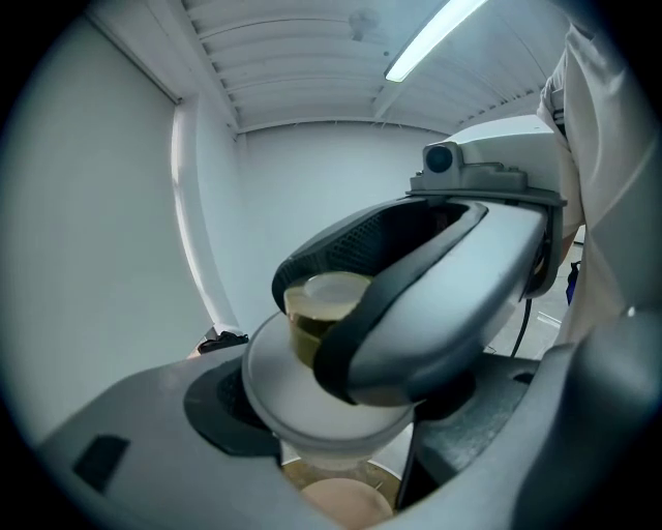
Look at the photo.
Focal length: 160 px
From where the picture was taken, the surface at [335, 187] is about 2152 millimetres away.
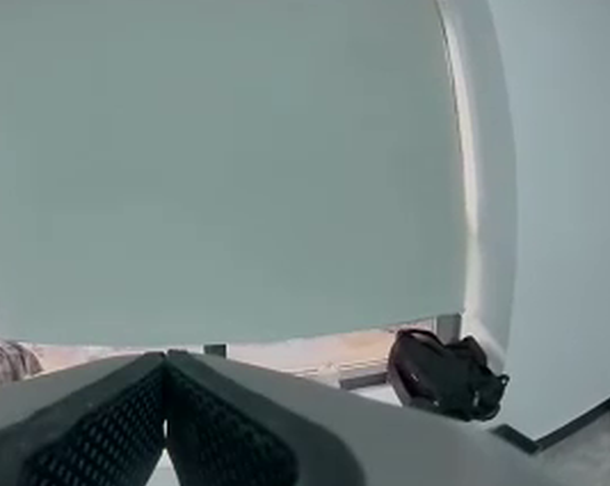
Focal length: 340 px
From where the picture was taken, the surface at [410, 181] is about 1262 millimetres away.
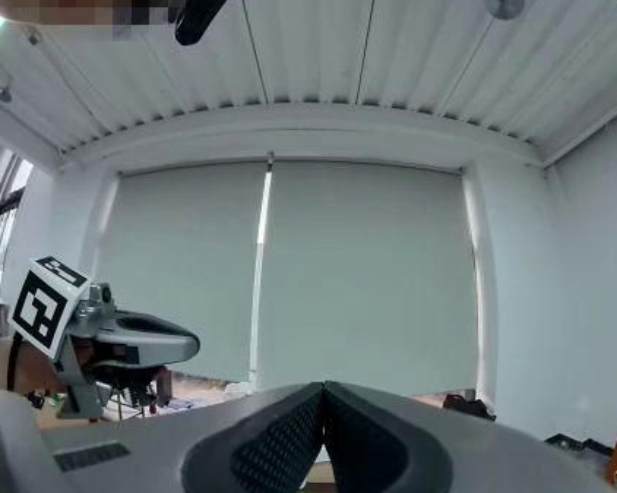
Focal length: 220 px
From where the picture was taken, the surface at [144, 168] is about 2147 millimetres away.
